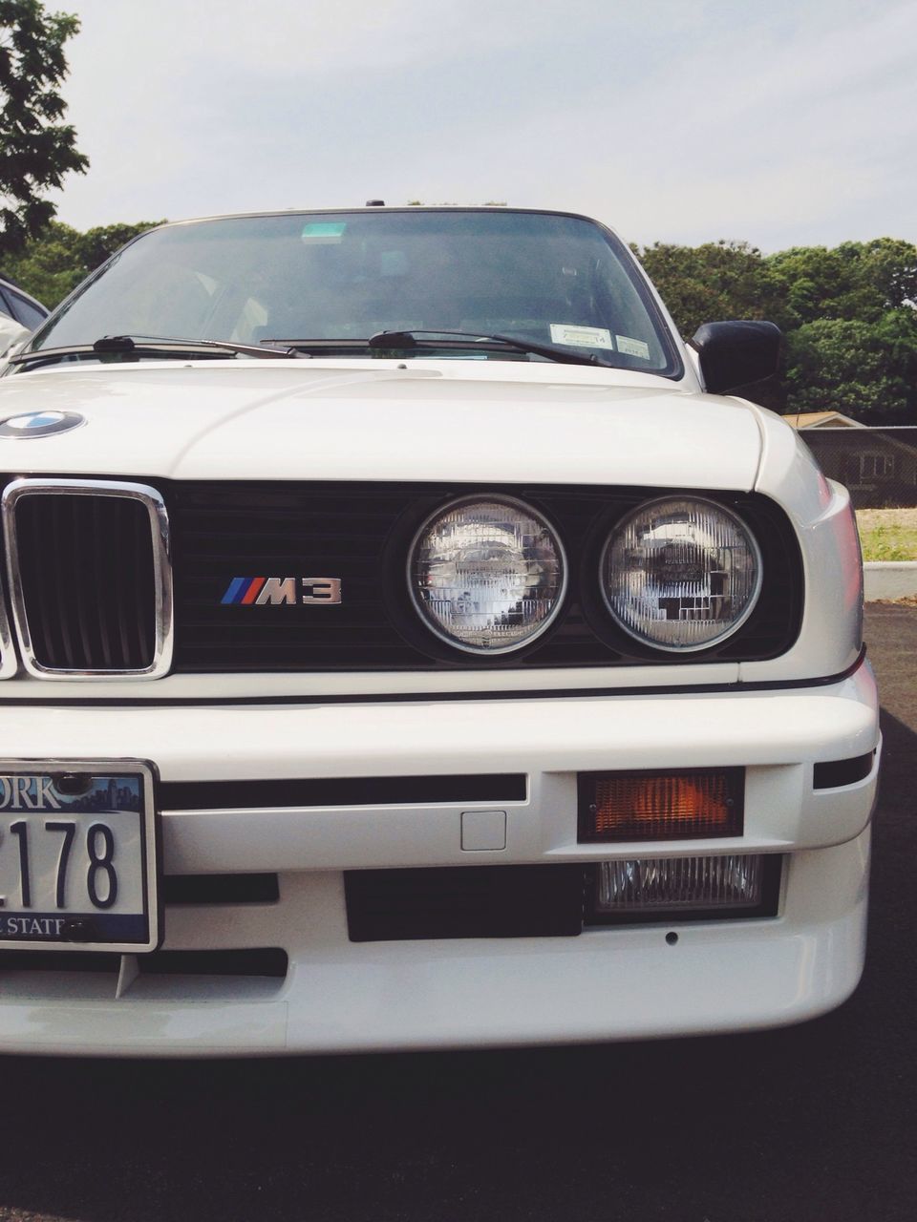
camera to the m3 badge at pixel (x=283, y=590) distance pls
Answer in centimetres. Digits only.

171.2

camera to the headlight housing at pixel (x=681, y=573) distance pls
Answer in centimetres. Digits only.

173.2

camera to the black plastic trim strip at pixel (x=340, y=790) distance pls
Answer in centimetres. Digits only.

164.2

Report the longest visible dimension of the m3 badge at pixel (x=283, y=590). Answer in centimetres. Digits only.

12.0

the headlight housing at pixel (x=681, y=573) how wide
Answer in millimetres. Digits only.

160

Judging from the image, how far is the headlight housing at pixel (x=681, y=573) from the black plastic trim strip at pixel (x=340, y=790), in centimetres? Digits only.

41.8

